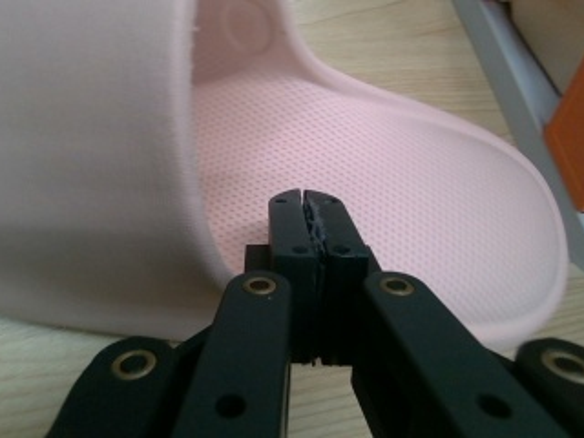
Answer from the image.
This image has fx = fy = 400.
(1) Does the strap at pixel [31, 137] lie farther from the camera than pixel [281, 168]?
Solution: No.
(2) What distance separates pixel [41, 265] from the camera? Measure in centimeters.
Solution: 9 cm.
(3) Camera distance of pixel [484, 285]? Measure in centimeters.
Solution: 12 cm.
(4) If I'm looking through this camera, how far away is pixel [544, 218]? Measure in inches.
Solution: 5 in.
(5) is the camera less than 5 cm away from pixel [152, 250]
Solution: No.
